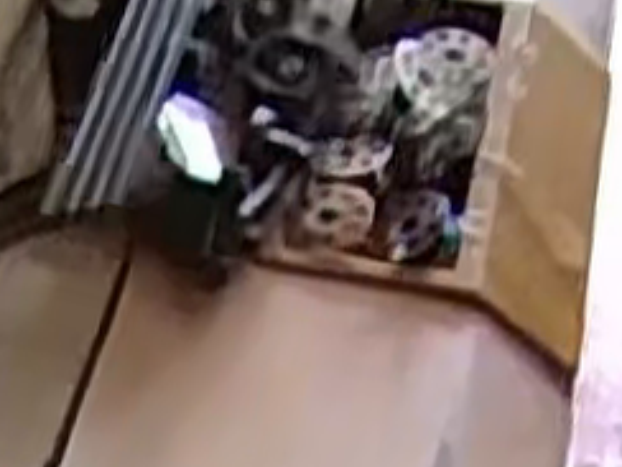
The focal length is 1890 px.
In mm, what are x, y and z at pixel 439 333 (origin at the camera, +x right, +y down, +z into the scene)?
(35, 27, 517)

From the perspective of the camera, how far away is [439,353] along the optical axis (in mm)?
511

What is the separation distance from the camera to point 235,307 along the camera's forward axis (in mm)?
518

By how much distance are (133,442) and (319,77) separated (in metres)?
0.149

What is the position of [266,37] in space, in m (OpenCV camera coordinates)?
(-0.014, -0.061, 0.590)

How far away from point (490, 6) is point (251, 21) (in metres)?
0.092

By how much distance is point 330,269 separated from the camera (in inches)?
21.02

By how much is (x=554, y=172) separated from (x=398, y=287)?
0.252 feet

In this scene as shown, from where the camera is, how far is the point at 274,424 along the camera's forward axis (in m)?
0.486

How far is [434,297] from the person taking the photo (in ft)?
1.725

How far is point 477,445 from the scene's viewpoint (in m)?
0.496

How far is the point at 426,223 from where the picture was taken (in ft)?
1.774

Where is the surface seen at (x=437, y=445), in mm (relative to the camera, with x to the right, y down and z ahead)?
(32, 54, 487)

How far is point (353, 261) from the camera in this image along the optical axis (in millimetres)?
538

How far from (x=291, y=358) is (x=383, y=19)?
0.568 feet

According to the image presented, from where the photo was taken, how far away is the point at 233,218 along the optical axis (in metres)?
0.528

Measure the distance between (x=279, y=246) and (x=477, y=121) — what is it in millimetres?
86
